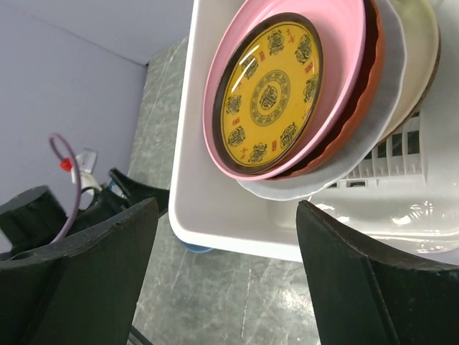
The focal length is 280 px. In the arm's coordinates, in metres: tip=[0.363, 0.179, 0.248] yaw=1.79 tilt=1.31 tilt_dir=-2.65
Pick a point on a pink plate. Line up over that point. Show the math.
Pink plate: pixel (338, 19)
Spot straight below the gripper: (379, 234)
Gap right in the picture ≈ 0.046 m (as if seen from straight overhead; perspective puts the point's pixel left of the landing spot)
Gap up in the picture ≈ 0.139 m
Picture right, in the arm's axes = (cos(yaw), sin(yaw)) = (cos(1.79), sin(1.79)) = (-0.217, 0.976)
Picture up, in the arm's axes = (-sin(yaw), cos(yaw)) = (-0.976, -0.217)
Move = gap right · picture right + gap up · picture up = 0.046 · (-0.217, 0.976) + 0.139 · (-0.976, -0.217) = (-0.146, 0.015) m
Target = tip + move = (0.363, 0.179) + (-0.146, 0.015) = (0.217, 0.194) m
Length of the move = √((-0.146)² + 0.015²) = 0.147 m
Lined up to begin with (within 0.02 m)? 0.147 ≥ 0.02, so no
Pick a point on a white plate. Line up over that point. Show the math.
White plate: pixel (303, 186)
Spot straight below the gripper: (379, 234)
Gap right in the picture ≈ -0.016 m
Gap up in the picture ≈ 0.033 m
Picture right, in the arm's axes = (cos(yaw), sin(yaw)) = (cos(1.79), sin(1.79)) = (-0.217, 0.976)
Picture up, in the arm's axes = (-sin(yaw), cos(yaw)) = (-0.976, -0.217)
Move = gap right · picture right + gap up · picture up = -0.016 · (-0.217, 0.976) + 0.033 · (-0.976, -0.217) = (-0.029, -0.023) m
Target = tip + move = (0.363, 0.179) + (-0.029, -0.023) = (0.334, 0.156) m
Length of the move = √((-0.029)² + (-0.023)²) = 0.037 m
Lined up to begin with (within 0.02 m)? 0.037 ≥ 0.02, so no
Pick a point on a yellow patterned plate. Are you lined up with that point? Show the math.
Yellow patterned plate: pixel (268, 91)
Spot straight below the gripper: (379, 234)
Gap right in the picture ≈ -0.039 m
Gap up in the picture ≈ 0.130 m
Picture right, in the arm's axes = (cos(yaw), sin(yaw)) = (cos(1.79), sin(1.79)) = (-0.217, 0.976)
Picture up, in the arm's axes = (-sin(yaw), cos(yaw)) = (-0.976, -0.217)
Move = gap right · picture right + gap up · picture up = -0.039 · (-0.217, 0.976) + 0.130 · (-0.976, -0.217) = (-0.118, -0.066) m
Target = tip + move = (0.363, 0.179) + (-0.118, -0.066) = (0.245, 0.113) m
Length of the move = √((-0.118)² + (-0.066)²) = 0.135 m
Lined up (within 0.02 m)? 0.135 ≥ 0.02, so no
